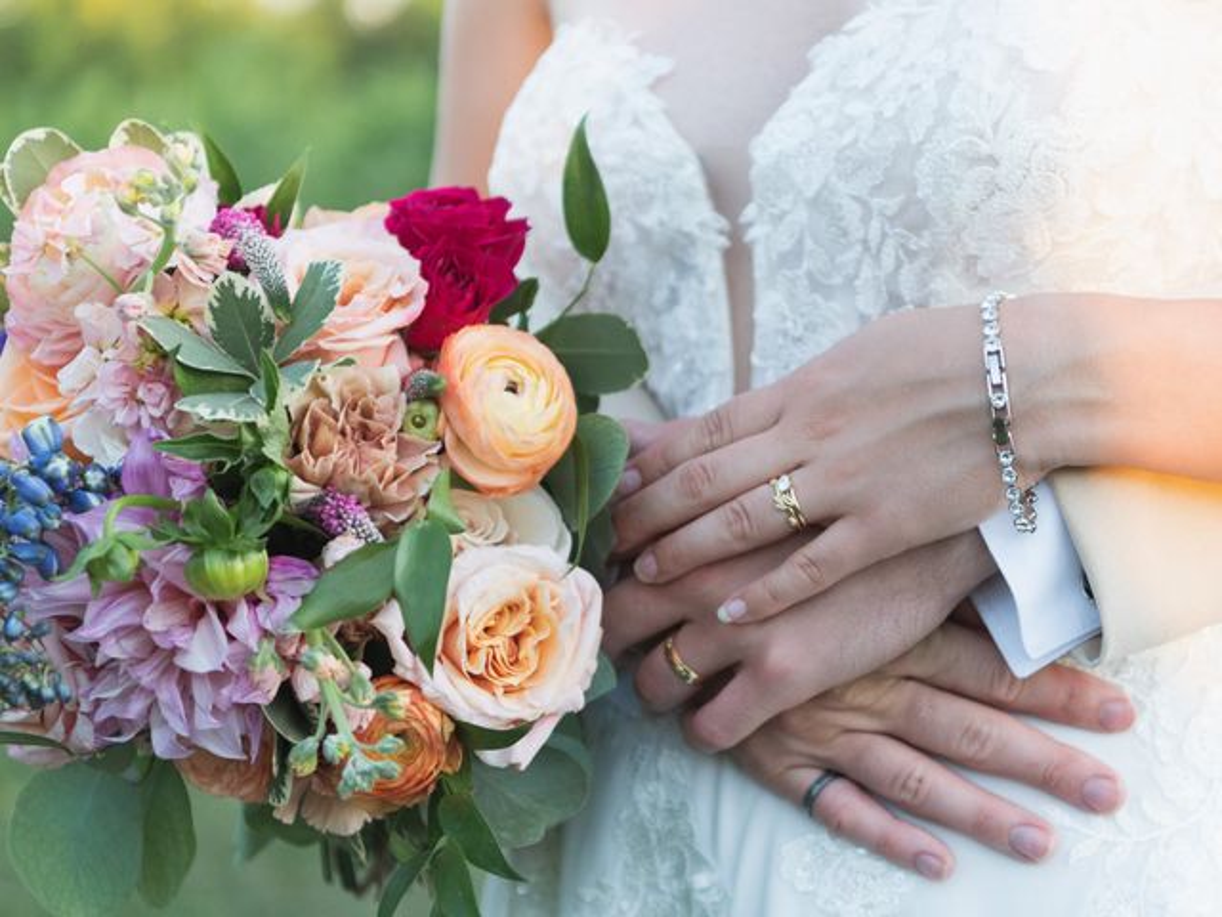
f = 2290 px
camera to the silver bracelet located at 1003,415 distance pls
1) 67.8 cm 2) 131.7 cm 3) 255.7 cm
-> 1)
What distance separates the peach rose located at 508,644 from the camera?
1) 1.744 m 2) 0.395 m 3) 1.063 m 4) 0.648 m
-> 4)
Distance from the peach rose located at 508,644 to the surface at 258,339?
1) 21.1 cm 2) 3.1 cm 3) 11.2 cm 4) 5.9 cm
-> 3)
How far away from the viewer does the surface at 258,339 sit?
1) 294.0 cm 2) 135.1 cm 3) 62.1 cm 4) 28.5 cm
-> 3)
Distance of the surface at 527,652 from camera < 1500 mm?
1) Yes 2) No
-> 1)
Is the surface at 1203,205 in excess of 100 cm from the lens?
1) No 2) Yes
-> 1)
